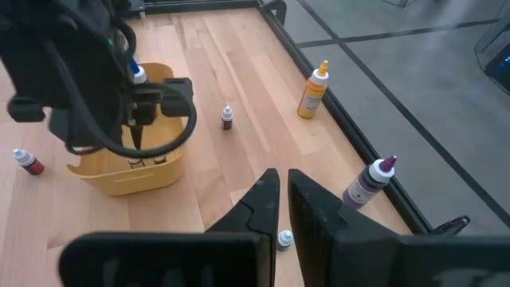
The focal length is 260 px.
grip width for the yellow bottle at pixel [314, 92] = 33 millimetres
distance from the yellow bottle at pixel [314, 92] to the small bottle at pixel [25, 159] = 440 millimetres
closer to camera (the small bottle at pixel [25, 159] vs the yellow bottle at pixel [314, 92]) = the small bottle
